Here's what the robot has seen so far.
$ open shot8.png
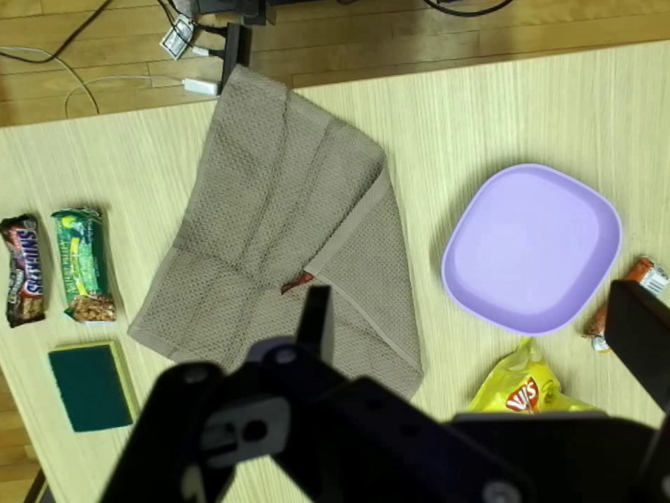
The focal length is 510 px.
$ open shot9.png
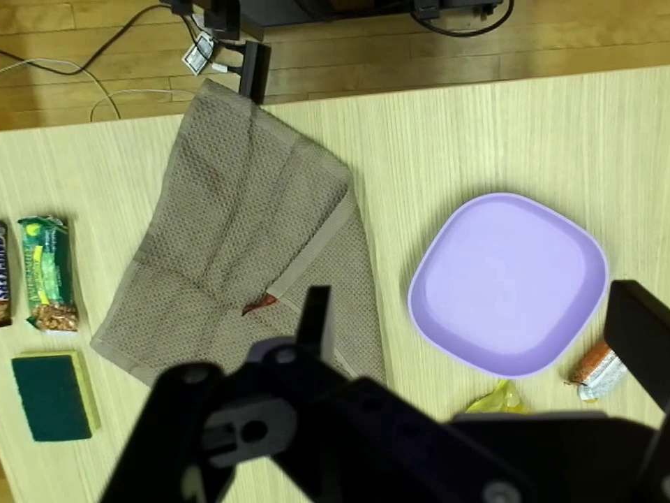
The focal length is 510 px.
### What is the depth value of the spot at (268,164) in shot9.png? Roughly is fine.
Approximately 53 cm.

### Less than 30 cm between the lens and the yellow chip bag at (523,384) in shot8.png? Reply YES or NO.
NO.

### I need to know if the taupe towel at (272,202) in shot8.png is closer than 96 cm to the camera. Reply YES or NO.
YES.

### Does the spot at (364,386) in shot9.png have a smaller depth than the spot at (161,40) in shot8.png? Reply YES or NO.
YES.

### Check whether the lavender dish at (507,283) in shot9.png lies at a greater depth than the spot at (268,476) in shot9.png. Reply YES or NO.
NO.

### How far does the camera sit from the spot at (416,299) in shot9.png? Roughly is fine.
Approximately 53 cm.

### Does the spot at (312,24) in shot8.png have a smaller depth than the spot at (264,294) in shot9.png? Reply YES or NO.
NO.

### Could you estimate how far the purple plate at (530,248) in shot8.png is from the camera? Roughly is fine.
Approximately 58 cm.

